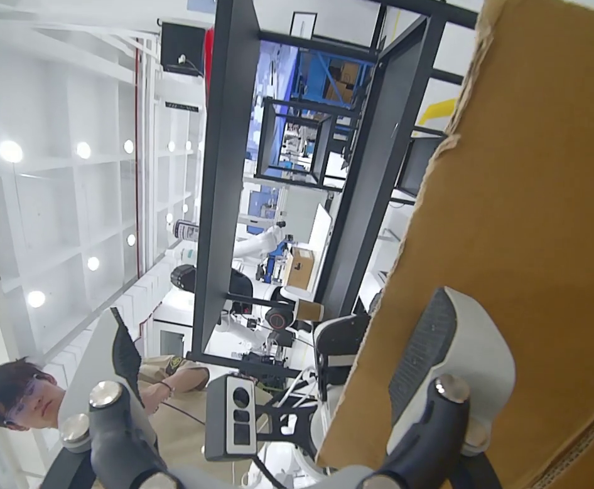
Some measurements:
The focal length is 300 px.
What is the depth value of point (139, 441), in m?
I'd estimate 0.068 metres.

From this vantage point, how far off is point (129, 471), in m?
0.060 metres or so.

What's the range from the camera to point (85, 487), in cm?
It's 6.7 centimetres away.

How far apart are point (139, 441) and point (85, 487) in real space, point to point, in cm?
Best guess: 2.1 centimetres.

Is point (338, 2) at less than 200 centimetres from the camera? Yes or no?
no

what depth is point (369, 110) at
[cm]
The depth is 82.0 centimetres.

